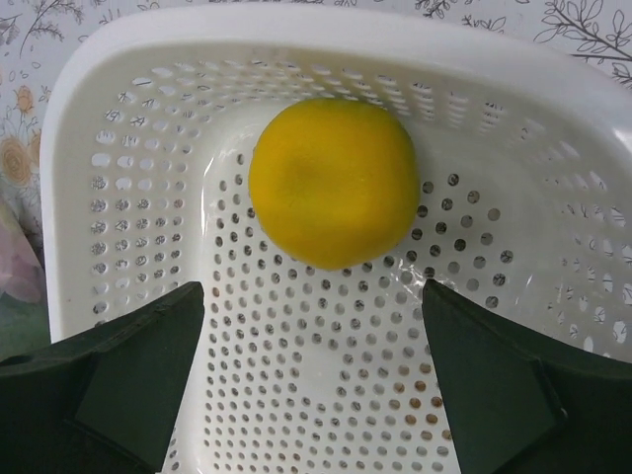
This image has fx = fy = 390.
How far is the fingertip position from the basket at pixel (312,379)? approximately 11.5 centimeters
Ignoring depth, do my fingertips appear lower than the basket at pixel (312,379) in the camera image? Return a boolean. false
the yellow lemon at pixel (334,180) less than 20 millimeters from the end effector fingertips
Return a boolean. false
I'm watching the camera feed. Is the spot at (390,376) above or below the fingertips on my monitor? below
